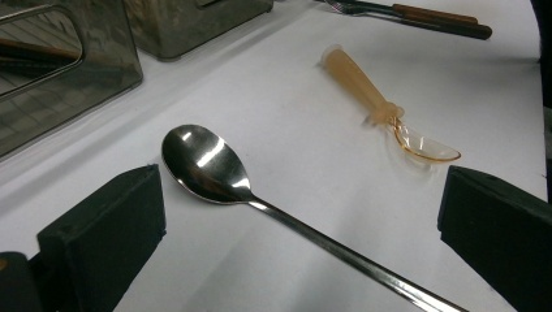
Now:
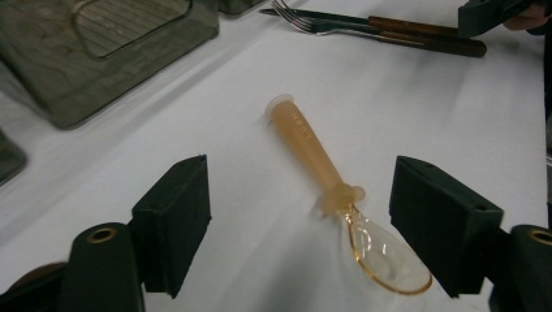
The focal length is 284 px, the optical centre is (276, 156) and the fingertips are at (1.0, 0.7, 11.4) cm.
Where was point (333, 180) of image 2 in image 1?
[379, 99]
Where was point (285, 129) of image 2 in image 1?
[338, 70]
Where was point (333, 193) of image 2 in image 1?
[381, 107]
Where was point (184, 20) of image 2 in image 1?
out of view
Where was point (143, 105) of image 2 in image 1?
[222, 51]
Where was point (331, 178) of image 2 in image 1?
[377, 99]
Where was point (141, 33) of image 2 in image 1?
out of view
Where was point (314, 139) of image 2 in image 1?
[362, 74]
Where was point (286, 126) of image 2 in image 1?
[339, 67]
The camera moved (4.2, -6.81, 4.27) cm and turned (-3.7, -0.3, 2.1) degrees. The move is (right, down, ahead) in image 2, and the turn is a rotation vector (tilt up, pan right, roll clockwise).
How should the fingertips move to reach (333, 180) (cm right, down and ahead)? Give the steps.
In image 1: (379, 99)
Lens distortion: small
With the camera's turn undone = (379, 99) rotated by (3.7, 0.3, -2.1) degrees = (380, 76)
Disparity in y = 76 - 180 = -104 px
Pixels from centre = 76 - 156 = -80 px
Depth = (focal length * move down - pixels from centre * move ahead) / disparity = (284 * (-6.81) - (-80) * 4.27) / (-104) = (-1934.04 - (-341.6)) / (-104) = -1592.44 / (-104) = 15.3 cm
Right of the camera = (x - centre x) * depth / focal length = (333 - 276) * 15.3 / 284 = 3.1 cm
Down from the camera = (y - centre y) * depth / focal length = (180 - 156) * 15.3 / 284 = 1.3 cm
From the fingertips = (right, down, depth) - fingertips = (3.1, 1.3, 15.3) - (1.0, 0.7, 11.4) = (2.1, 0.6, 3.9) cm
Between the fingers? no
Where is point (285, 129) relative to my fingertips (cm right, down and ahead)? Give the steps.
In image 1: (338, 70)
Lens distortion: small
With the camera's turn undone = (338, 70) rotated by (3.7, 0.3, -2.1) degrees = (337, 47)
Disparity in y = 47 - 129 = -82 px
Pixels from centre = 47 - 156 = -109 px
Depth = (focal length * move down - pixels from centre * move ahead) / disparity = (284 * (-6.81) - (-109) * 4.27) / (-82) = (-1934.04 - (-465.43)) / (-82) = -1468.61 / (-82) = 17.9 cm
Right of the camera = (x - centre x) * depth / focal length = (285 - 276) * 17.9 / 284 = 0.6 cm
Down from the camera = (y - centre y) * depth / focal length = (129 - 156) * 17.9 / 284 = -1.7 cm
From the fingertips = (right, down, depth) - fingertips = (0.6, -1.7, 17.9) - (1.0, 0.7, 11.4) = (-0.4, -2.4, 6.5) cm
Between the fingers? no
